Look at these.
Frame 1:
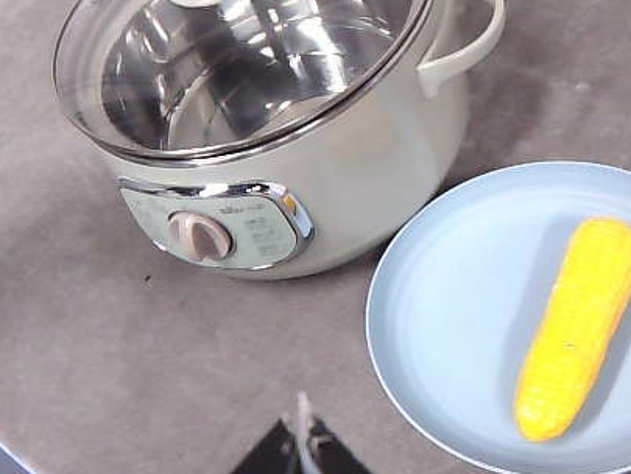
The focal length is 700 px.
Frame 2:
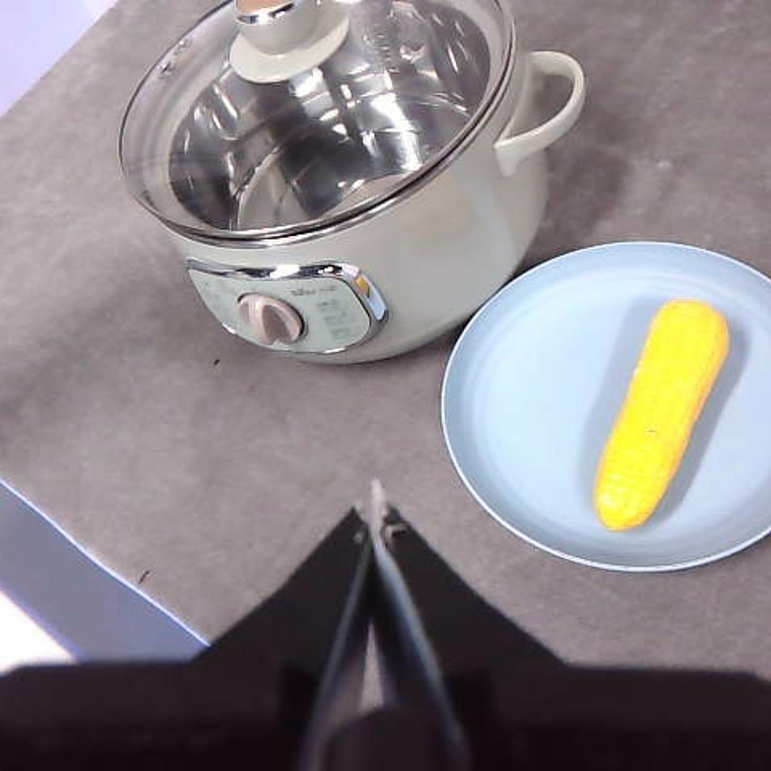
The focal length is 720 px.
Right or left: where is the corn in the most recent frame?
Right

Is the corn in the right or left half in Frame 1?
Right

